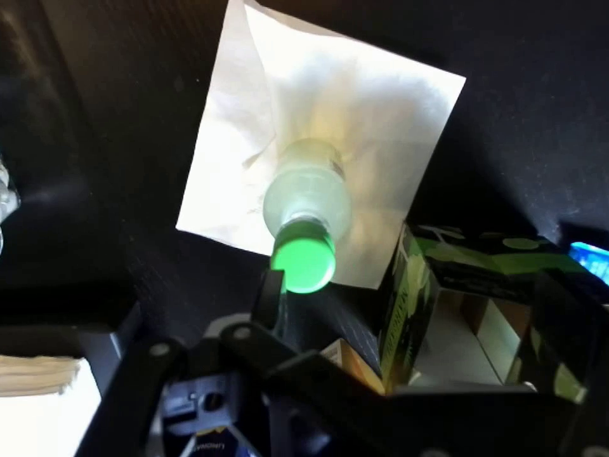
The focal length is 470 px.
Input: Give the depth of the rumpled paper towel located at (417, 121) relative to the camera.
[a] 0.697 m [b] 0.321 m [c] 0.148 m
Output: b
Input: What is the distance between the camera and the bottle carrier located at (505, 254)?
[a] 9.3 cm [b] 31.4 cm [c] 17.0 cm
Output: b
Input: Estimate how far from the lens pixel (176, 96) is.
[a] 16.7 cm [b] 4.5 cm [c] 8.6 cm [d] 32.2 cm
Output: d
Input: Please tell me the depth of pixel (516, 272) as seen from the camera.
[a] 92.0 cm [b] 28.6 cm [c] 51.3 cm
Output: b
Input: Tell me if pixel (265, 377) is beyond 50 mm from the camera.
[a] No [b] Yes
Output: b
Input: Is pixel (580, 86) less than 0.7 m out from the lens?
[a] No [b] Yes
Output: b
